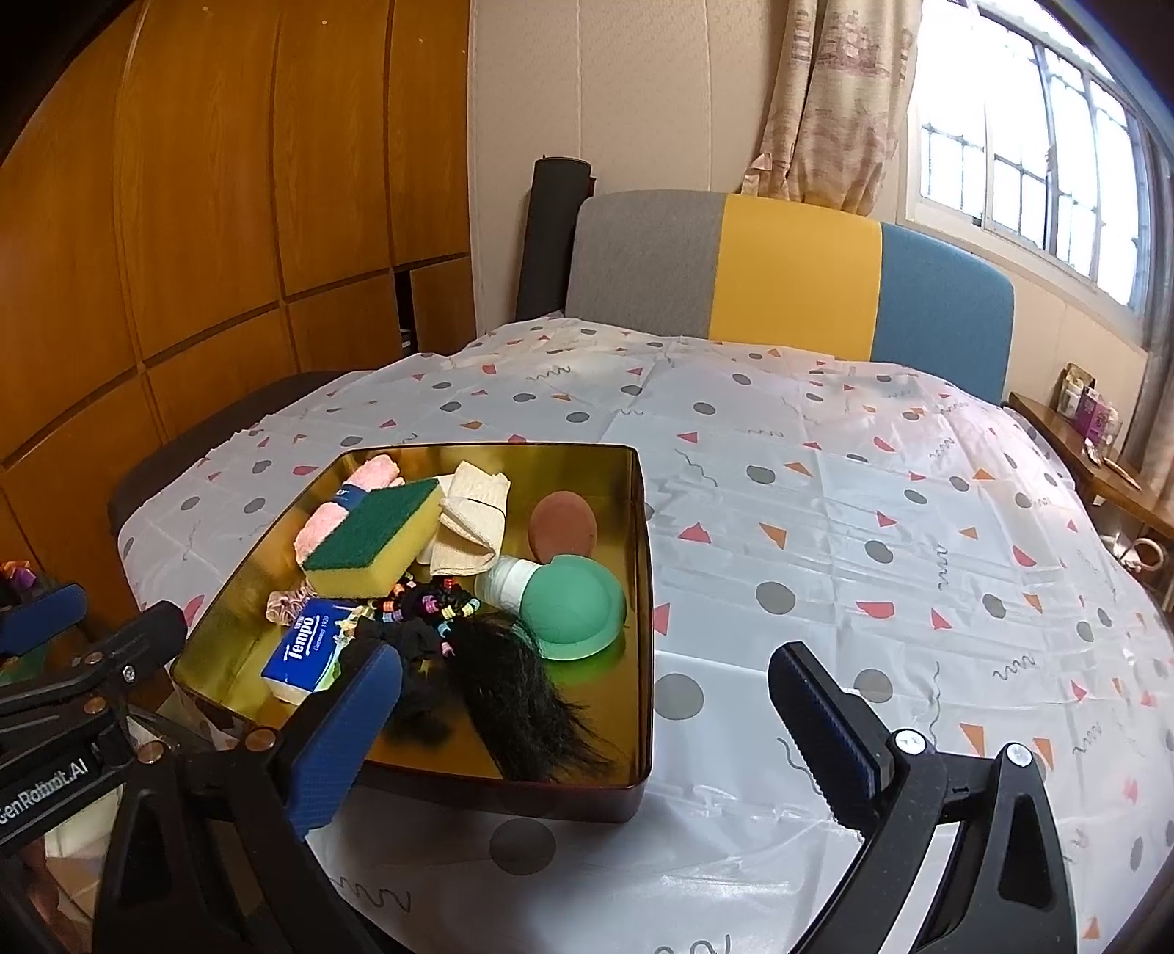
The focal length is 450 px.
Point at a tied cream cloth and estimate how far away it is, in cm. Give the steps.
Pixel: (467, 544)
Edge pixels: (440, 516), (503, 531)
Size in the image = √((503 - 440)² + (531 - 516)²) = 65 px
Actual size ≈ 4.1 cm
Distance from the camera = focal length · actual size / size in the image = 450 · 4.1 / 65 = 28.4 cm
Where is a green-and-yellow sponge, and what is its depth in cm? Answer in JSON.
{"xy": [368, 551], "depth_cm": 25.3}
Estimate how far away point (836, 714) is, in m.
0.074
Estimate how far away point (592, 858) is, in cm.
16.4
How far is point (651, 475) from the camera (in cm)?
43.2
